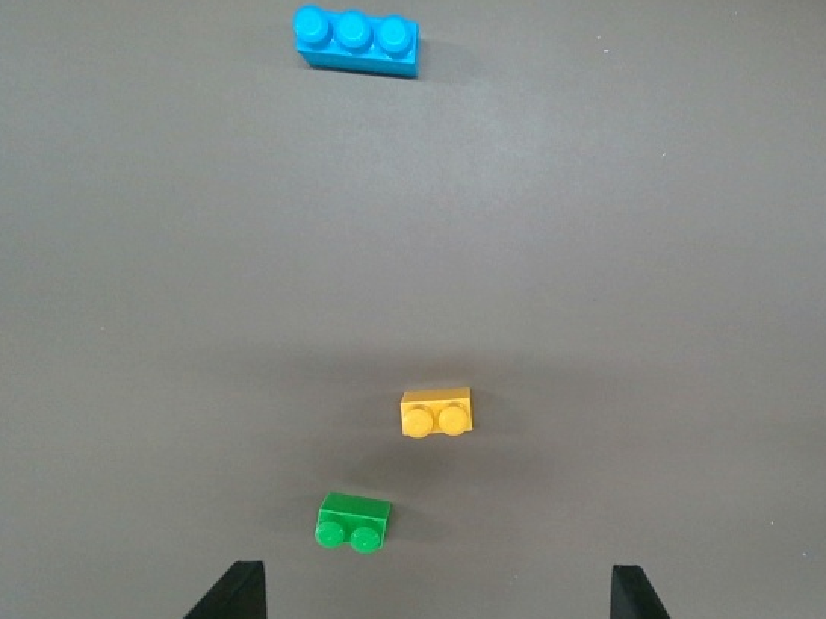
Prompt: If the gripper moved sideways into the blue three-stud brick at (356, 38), which side of the gripper, left or right, would trail behind the contact, as the camera sees it?
a) right
b) left
Response: a

Prompt: Which side of the green two-stud brick at (354, 522) do I put my fingers on to slide it farther from the gripper, right or left, in the camera view?
a) left
b) right
Response: b

